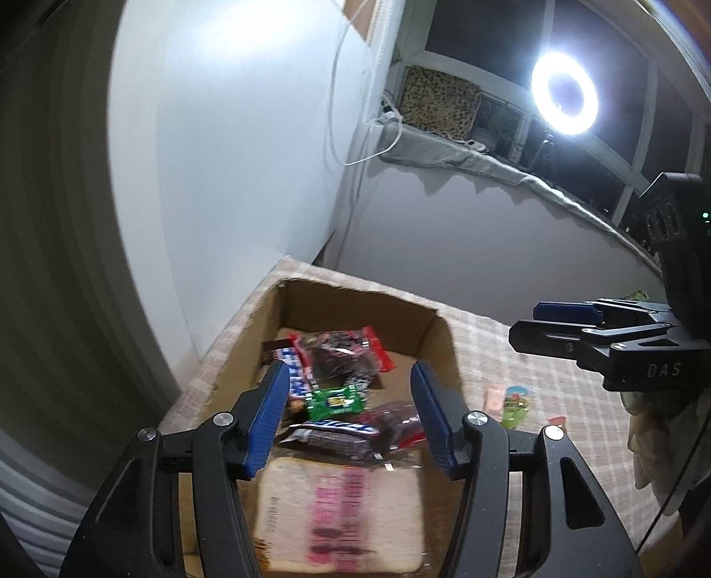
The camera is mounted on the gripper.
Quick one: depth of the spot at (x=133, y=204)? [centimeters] It's about 11cm away.
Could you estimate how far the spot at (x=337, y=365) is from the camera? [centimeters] Around 23cm.
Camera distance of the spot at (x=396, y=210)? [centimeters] Depth: 72cm.
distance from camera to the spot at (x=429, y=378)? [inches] Depth: 4in.
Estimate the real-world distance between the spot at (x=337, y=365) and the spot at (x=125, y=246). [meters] 0.18m
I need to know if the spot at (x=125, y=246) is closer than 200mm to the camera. yes
